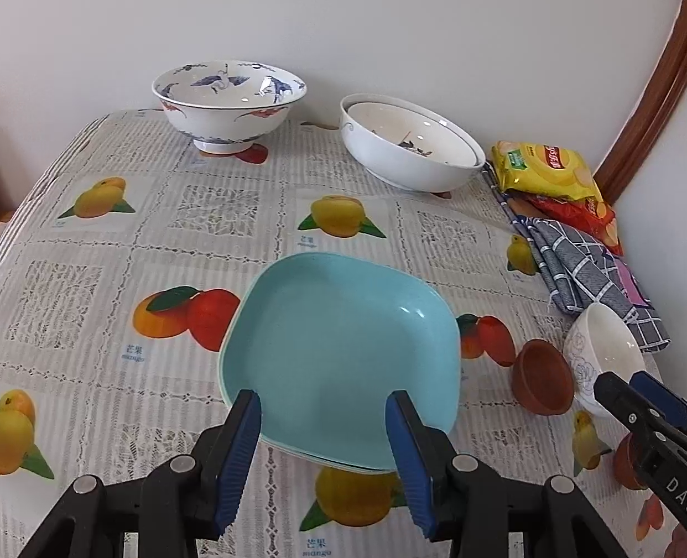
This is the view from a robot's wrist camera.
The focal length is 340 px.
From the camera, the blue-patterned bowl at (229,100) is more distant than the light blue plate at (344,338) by 6 inches.
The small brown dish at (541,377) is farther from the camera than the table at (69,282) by 2 inches.
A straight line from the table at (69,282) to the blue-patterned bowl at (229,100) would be 13 inches long.
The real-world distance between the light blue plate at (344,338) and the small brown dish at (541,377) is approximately 7 inches.
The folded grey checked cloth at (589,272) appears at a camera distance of 13 inches.
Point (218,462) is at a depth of 3 inches.
